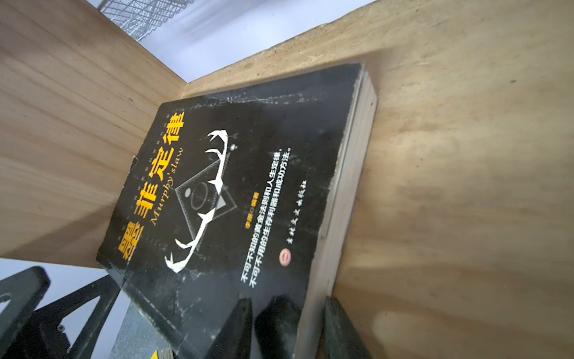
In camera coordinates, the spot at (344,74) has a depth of 11.3 centimetres.
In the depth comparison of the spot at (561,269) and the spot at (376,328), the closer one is the spot at (561,269).
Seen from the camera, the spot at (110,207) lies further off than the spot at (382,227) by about 11.7 centimetres.
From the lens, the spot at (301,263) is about 9.5 centimetres away.
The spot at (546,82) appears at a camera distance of 8.6 centimetres.
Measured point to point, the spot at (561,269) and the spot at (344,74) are 9.9 centimetres apart.
